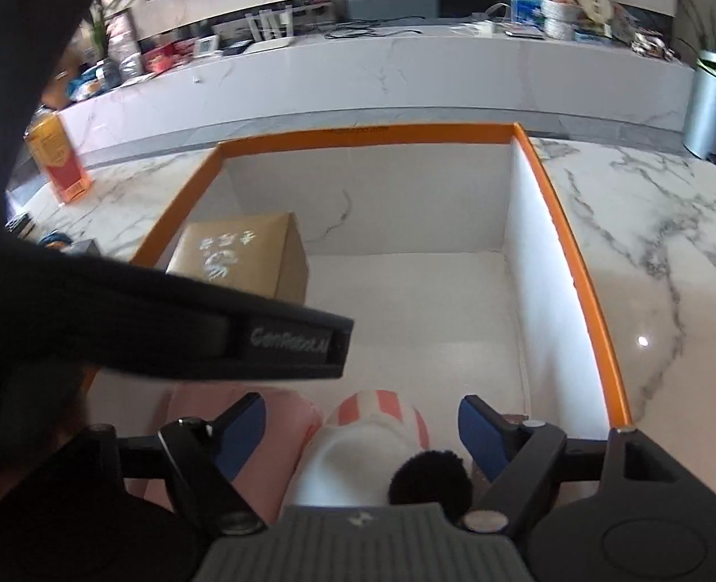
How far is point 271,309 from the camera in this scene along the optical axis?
3.66 inches

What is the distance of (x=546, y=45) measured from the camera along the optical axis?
1.23m

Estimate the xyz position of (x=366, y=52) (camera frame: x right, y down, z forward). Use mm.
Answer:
(29, -896, 1400)

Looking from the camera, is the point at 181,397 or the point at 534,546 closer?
the point at 534,546

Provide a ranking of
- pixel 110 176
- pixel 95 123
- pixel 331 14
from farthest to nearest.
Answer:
pixel 95 123 → pixel 331 14 → pixel 110 176

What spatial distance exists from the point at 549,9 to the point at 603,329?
5.456 ft

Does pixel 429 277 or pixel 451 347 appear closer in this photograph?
pixel 451 347

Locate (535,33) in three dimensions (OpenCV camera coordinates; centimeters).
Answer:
(67.0, -99.0, 128.3)

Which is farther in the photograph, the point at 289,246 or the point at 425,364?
the point at 425,364

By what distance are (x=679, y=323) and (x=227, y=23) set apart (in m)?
2.01

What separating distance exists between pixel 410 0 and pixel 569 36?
2.203 feet

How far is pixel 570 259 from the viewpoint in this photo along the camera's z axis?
0.16 m

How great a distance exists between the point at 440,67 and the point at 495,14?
411 millimetres

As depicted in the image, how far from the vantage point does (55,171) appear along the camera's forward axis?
0.49 metres

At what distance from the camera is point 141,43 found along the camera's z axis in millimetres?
1676

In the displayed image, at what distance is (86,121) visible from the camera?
176.7cm

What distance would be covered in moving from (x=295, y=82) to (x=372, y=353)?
5.116 feet

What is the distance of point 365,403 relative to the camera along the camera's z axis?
0.19m

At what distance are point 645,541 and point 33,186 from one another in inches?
105.39

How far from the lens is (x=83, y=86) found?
1.65 m

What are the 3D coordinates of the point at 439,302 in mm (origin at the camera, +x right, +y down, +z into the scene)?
(57, 8, 292)

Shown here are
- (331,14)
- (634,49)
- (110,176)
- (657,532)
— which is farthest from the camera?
(331,14)

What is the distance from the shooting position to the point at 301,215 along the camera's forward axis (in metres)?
0.32
